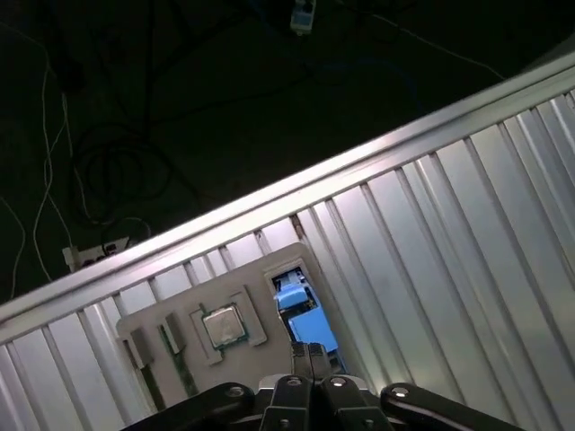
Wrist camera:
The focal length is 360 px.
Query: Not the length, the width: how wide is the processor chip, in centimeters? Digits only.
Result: 3
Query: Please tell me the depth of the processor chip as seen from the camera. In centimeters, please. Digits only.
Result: 34
